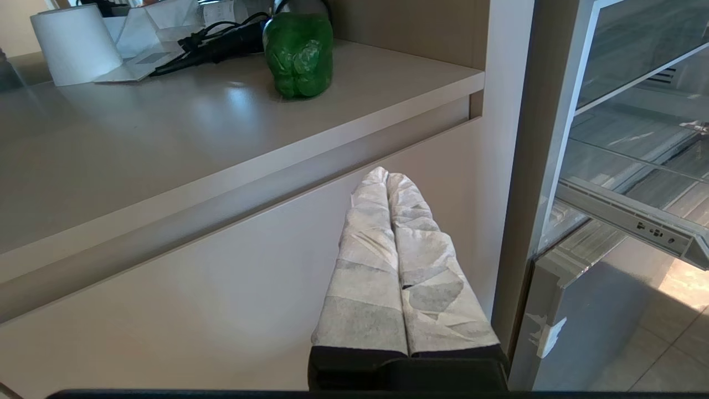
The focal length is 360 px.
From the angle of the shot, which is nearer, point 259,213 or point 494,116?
point 259,213

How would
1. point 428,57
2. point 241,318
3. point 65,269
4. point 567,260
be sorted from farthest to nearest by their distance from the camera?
point 567,260, point 428,57, point 241,318, point 65,269

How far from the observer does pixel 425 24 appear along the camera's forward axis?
1.342ft

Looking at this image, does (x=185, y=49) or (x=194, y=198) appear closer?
(x=194, y=198)

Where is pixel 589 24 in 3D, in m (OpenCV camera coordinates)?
(0.262, -0.201, 0.401)

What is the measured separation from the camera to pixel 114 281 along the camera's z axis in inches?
9.52

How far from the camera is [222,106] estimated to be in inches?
14.15

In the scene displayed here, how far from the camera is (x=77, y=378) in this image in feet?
0.858

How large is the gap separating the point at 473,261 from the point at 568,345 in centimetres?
37.3

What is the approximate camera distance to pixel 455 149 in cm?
38.6

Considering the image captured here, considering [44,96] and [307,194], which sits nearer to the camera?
[307,194]

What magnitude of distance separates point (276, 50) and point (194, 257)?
0.209 meters

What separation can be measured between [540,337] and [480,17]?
1.864 feet

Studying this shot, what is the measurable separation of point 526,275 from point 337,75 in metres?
0.469

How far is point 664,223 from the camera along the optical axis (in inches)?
18.47

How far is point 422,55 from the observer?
43.3 centimetres

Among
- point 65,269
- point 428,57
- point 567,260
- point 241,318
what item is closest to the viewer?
point 65,269

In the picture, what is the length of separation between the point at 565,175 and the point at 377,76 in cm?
38.9

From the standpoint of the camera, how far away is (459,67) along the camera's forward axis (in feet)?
1.277

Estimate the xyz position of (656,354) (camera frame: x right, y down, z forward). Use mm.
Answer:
(912, 463, 1080)

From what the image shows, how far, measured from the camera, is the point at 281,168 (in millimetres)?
272

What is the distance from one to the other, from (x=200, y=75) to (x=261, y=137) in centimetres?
25.5

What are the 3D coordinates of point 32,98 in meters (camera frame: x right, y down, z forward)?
(-0.442, -0.142, 0.484)
